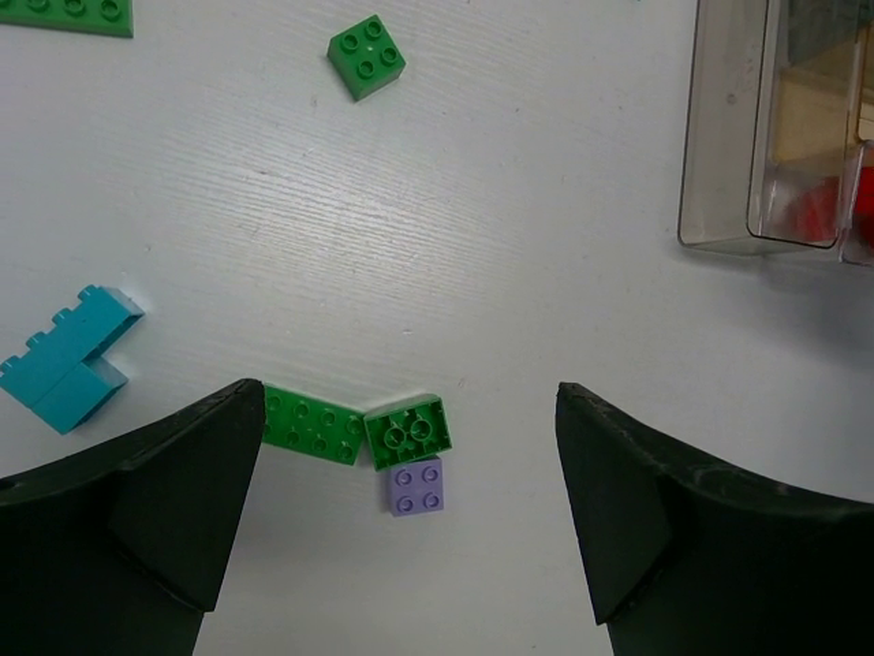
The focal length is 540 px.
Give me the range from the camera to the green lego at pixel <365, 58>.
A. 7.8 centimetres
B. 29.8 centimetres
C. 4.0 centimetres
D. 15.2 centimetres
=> B. 29.8 centimetres
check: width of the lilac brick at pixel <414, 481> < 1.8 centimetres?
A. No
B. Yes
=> A. No
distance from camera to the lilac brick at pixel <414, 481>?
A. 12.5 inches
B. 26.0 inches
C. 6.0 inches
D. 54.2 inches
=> A. 12.5 inches
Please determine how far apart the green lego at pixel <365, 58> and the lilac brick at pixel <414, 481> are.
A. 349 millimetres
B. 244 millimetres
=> B. 244 millimetres
